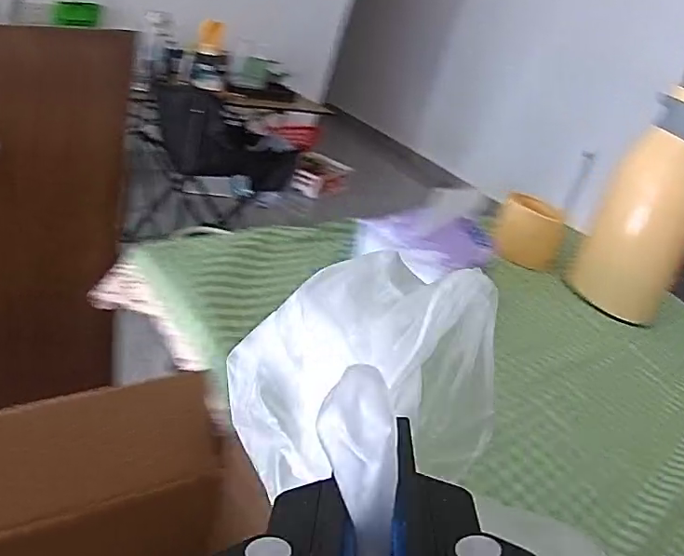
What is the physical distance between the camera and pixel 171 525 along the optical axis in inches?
16.88

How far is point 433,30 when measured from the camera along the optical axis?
362.5cm

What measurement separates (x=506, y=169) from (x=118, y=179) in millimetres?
3093

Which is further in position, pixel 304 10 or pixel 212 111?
pixel 304 10

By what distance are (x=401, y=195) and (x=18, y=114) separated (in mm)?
2864

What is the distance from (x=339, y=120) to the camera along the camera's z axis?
14.159 ft

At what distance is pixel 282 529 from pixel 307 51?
2941mm

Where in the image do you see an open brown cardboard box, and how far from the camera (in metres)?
(23,510), 0.324 metres

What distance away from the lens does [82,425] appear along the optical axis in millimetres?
358

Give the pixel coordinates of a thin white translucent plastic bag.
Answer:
(377, 343)

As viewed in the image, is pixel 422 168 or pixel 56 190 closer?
pixel 56 190

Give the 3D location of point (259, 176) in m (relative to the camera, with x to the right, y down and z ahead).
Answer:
(-0.255, -0.312, 1.738)

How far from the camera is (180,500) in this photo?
0.413m

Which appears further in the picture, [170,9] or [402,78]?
[402,78]

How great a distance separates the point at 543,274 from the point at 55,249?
2.007ft

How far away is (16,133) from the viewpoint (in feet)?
1.593

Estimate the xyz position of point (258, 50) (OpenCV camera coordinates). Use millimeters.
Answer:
(-410, -1094, 2602)

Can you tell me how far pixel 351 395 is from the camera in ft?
0.357

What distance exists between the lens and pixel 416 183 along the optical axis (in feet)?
11.572
